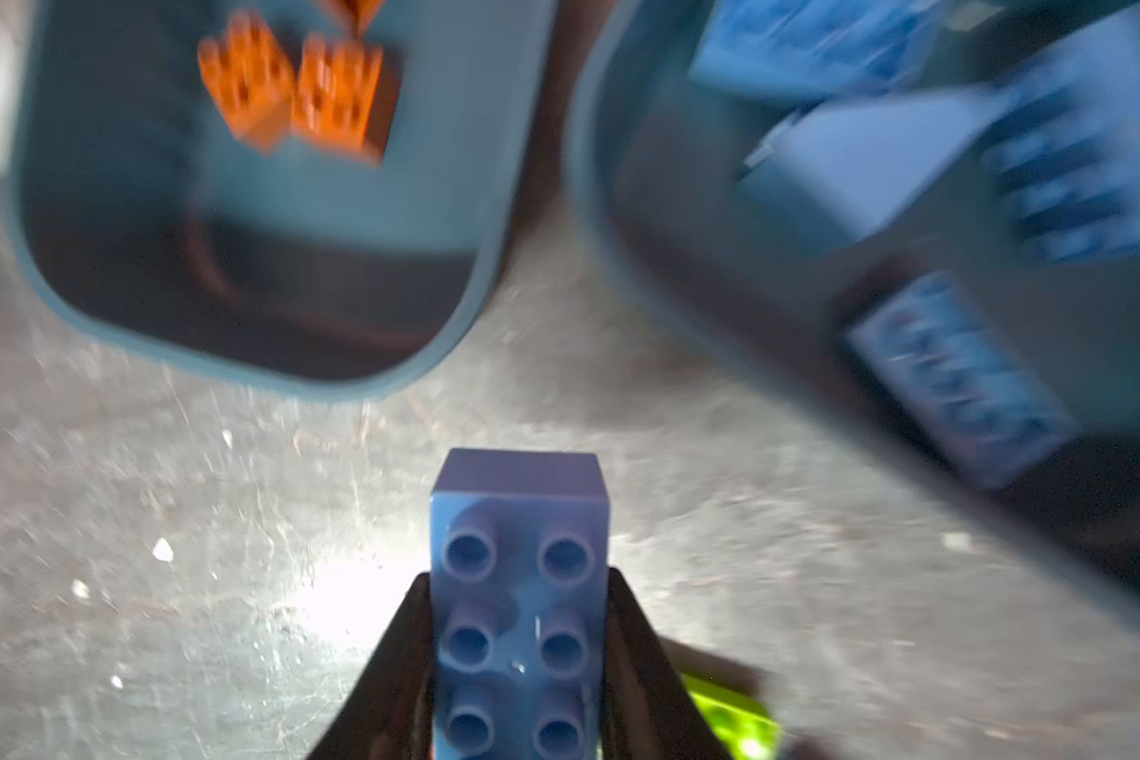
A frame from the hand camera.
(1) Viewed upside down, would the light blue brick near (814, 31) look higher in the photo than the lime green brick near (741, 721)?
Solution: No
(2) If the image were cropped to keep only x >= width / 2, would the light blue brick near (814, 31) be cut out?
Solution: No
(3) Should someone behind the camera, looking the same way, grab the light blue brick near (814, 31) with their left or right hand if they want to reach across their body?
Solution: Left
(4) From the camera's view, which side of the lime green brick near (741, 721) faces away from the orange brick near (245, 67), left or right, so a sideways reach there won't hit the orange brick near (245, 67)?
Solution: Right
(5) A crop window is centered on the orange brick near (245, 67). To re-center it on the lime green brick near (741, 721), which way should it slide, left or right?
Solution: Right
